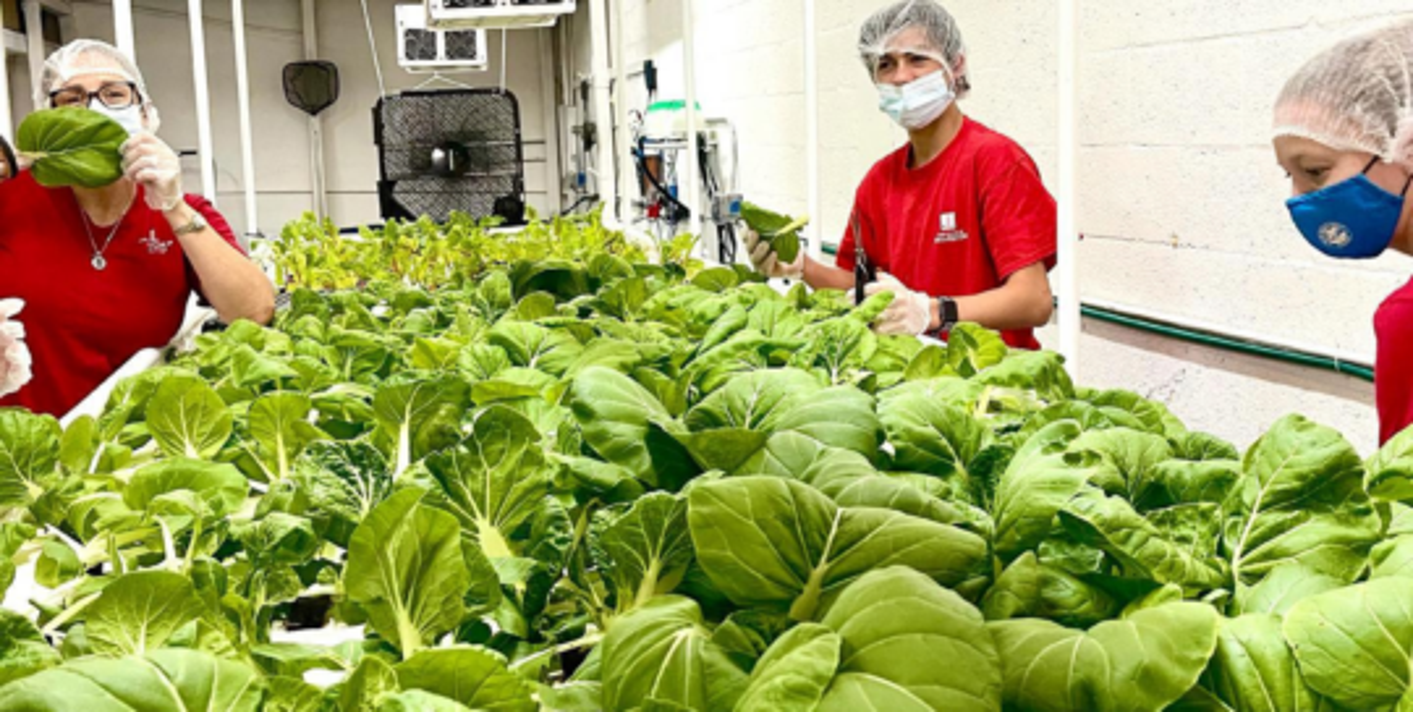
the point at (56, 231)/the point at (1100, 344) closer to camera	The point at (56, 231).
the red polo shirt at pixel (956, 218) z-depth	357 centimetres.
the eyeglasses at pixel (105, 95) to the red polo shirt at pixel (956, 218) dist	146 centimetres.
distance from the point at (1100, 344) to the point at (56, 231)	190 centimetres.
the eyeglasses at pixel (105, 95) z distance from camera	326 centimetres.
